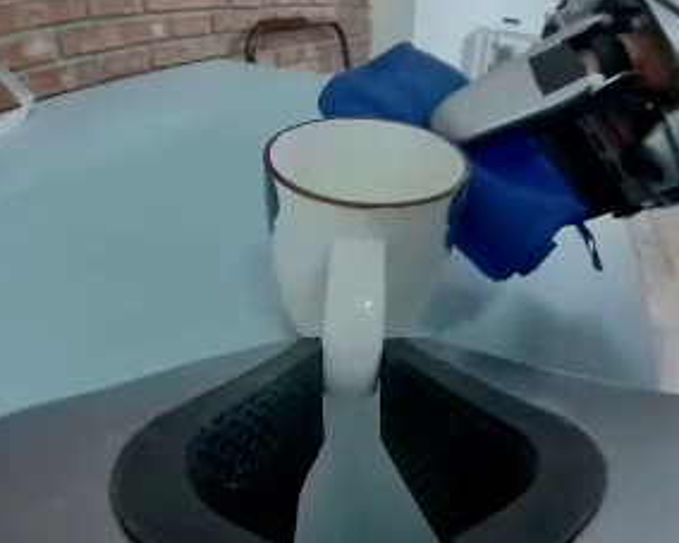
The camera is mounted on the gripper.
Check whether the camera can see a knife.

no

Camera-wise, the point at <517, 204> or the mug, which is closer?

the mug

what is distance of the point at <213, 324> to the camera
Measure in millimeters.

around 189 millimetres

